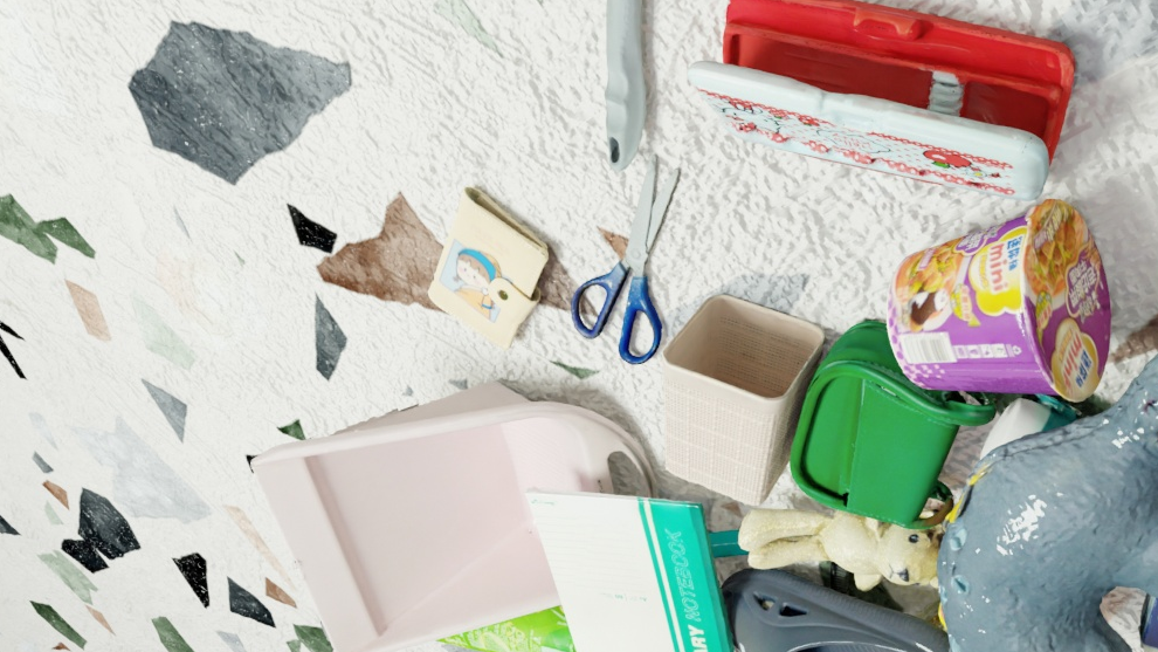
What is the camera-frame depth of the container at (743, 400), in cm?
75.0
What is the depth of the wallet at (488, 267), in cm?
82.6
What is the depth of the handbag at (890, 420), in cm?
71.9
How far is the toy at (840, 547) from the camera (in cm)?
79.6
